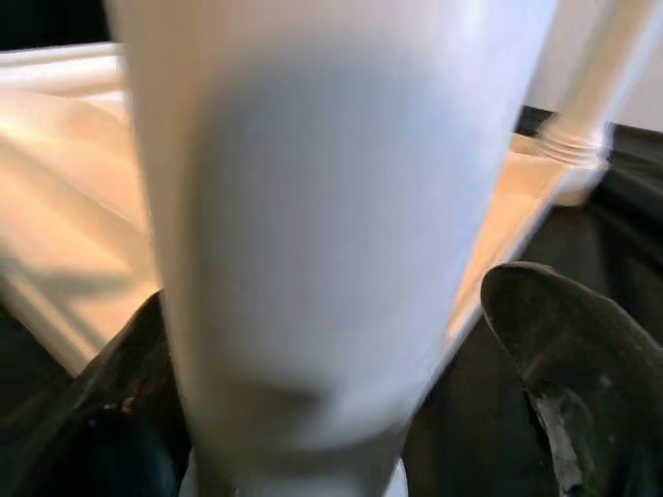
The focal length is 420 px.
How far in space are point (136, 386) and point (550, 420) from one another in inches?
2.76

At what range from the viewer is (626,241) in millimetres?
294

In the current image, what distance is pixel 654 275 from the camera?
0.262 meters

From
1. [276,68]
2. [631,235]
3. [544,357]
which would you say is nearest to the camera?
[276,68]

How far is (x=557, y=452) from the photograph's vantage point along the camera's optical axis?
7.2 cm

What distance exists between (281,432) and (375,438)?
0.017 metres

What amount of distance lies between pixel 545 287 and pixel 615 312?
0.043 feet

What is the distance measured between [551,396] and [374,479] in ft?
0.114

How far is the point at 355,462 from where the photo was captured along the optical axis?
0.219 ft

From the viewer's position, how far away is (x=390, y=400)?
67mm

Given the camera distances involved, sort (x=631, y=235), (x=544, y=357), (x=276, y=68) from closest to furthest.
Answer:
(x=276, y=68)
(x=544, y=357)
(x=631, y=235)

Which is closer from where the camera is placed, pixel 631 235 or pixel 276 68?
pixel 276 68

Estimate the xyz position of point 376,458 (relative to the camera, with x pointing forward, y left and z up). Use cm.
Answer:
(7.1, -0.8, -3.6)

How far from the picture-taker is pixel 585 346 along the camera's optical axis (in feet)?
0.221

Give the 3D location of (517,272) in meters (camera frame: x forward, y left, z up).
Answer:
(0.088, -0.040, -0.006)

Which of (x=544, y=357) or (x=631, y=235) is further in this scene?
(x=631, y=235)

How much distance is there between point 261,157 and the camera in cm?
5.5

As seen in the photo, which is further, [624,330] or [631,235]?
[631,235]

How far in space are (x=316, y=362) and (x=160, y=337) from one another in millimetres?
27

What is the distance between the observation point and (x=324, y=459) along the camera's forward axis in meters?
0.063

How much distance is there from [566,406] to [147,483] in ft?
0.225

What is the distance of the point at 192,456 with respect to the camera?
69mm

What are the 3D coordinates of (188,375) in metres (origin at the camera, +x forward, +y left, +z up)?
(0.066, 0.023, -0.021)
